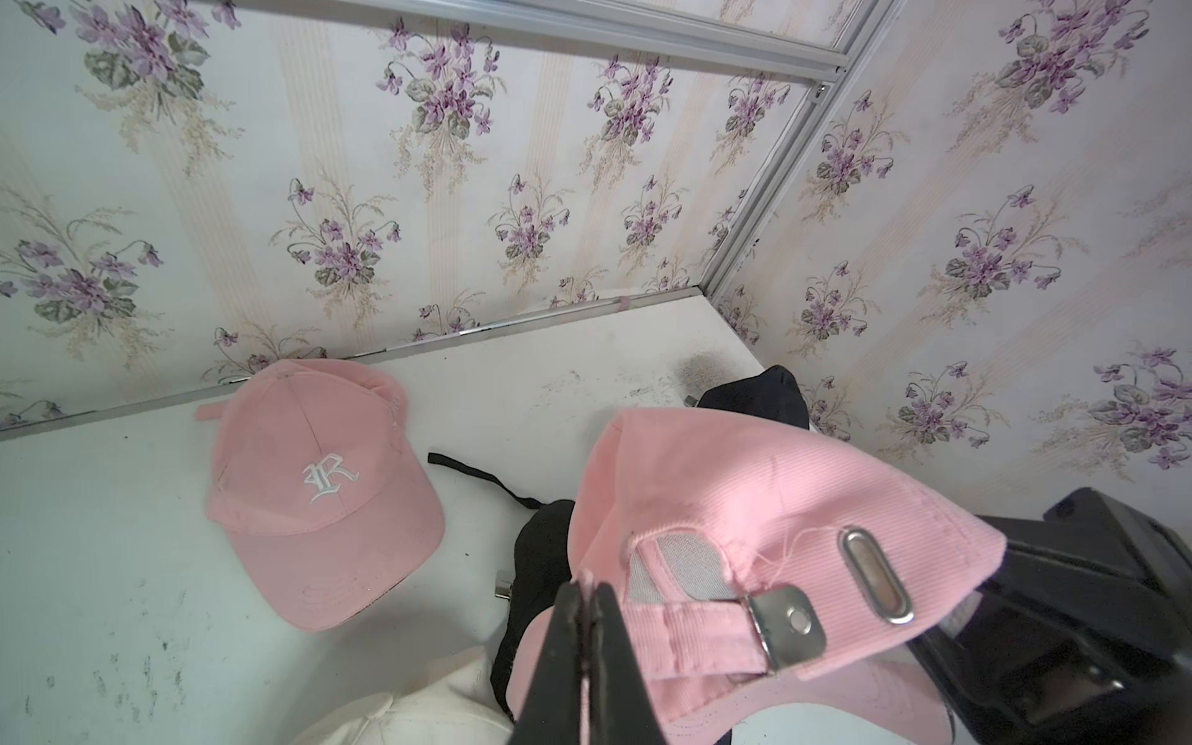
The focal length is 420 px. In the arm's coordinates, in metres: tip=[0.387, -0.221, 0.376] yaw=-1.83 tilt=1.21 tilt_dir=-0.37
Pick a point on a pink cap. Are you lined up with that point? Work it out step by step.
Pink cap: at (325, 505)
Going straight down, the gripper lands at: (484, 711)
Offset right in the picture ≈ -0.162 m
Offset up in the picture ≈ 0.141 m
Picture right, in the arm's axes = (cos(yaw), sin(yaw)) = (cos(-1.83), sin(-1.83)) = (-0.256, -0.967)
Picture up, in the arm's axes = (-sin(yaw), cos(yaw)) = (0.967, -0.256)
Move = offset right × picture right + offset up × picture up = -0.162 × (-0.256, -0.967) + 0.141 × (0.967, -0.256) = (0.178, 0.121) m
Goal = tip + move = (0.387, -0.221) + (0.178, 0.121) = (0.565, -0.100) m
Distance to move = √(0.178² + 0.121²) = 0.215 m
Lined up (within 0.02 m)? 0.215 ≥ 0.02, so no
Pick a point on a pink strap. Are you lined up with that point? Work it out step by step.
Pink strap: at (689, 637)
Going straight down, the gripper lands at: (484, 711)
Offset right in the picture ≈ 0.030 m
Offset up in the picture ≈ -0.003 m
Picture right, in the arm's axes = (cos(yaw), sin(yaw)) = (cos(-1.83), sin(-1.83)) = (-0.256, -0.967)
Picture up, in the arm's axes = (-sin(yaw), cos(yaw)) = (0.967, -0.256)
Move = offset right × picture right + offset up × picture up = 0.030 × (-0.256, -0.967) + (-0.003) × (0.967, -0.256) = (-0.011, -0.028) m
Goal = tip + move = (0.387, -0.221) + (-0.011, -0.028) = (0.376, -0.249) m
Distance to move = √((-0.011)² + (-0.028)²) = 0.030 m
Lined up (within 0.02 m)? 0.030 ≥ 0.02, so no
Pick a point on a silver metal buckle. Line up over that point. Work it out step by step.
Silver metal buckle: at (788, 627)
Going straight down, the gripper lands at: (484, 711)
Offset right in the picture ≈ 0.062 m
Offset up in the picture ≈ 0.001 m
Picture right, in the arm's axes = (cos(yaw), sin(yaw)) = (cos(-1.83), sin(-1.83)) = (-0.256, -0.967)
Picture up, in the arm's axes = (-sin(yaw), cos(yaw)) = (0.967, -0.256)
Move = offset right × picture right + offset up × picture up = 0.062 × (-0.256, -0.967) + 0.001 × (0.967, -0.256) = (-0.015, -0.060) m
Goal = tip + move = (0.387, -0.221) + (-0.015, -0.060) = (0.372, -0.281) m
Distance to move = √((-0.015)² + (-0.060)²) = 0.062 m
Lined up to begin with (within 0.02 m)? 0.062 ≥ 0.02, so no
